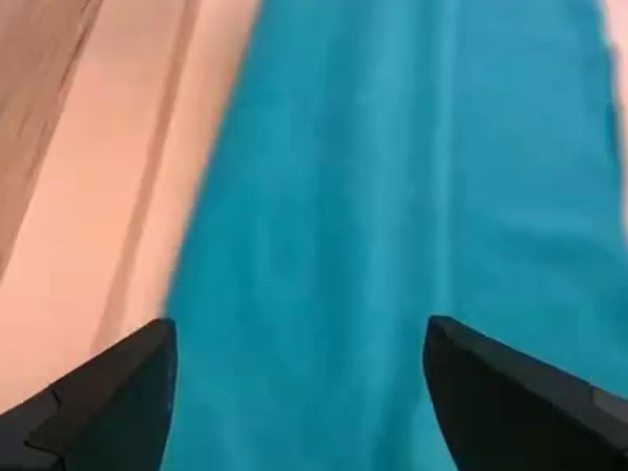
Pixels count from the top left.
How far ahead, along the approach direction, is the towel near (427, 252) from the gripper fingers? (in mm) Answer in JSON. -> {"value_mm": 118}
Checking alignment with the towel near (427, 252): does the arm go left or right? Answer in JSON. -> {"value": "right"}
